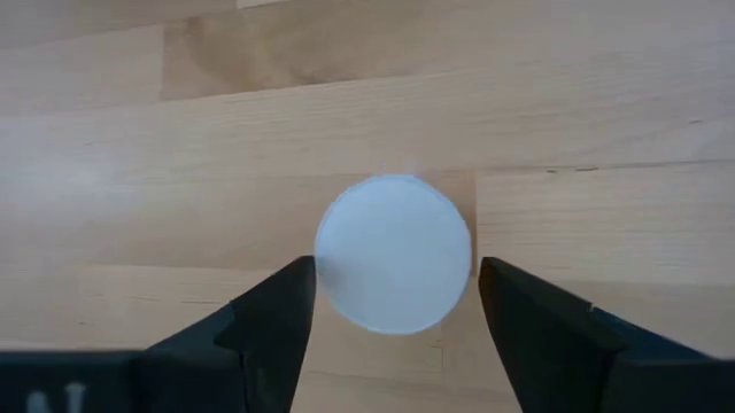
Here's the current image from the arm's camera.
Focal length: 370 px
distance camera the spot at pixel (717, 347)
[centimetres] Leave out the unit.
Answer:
13.6
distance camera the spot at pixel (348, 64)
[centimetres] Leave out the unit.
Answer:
18.2
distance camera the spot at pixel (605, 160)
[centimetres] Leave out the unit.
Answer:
14.9
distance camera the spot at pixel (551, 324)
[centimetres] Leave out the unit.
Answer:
7.3
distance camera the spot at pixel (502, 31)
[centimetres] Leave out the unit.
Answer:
16.3
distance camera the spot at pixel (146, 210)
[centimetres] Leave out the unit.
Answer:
21.1
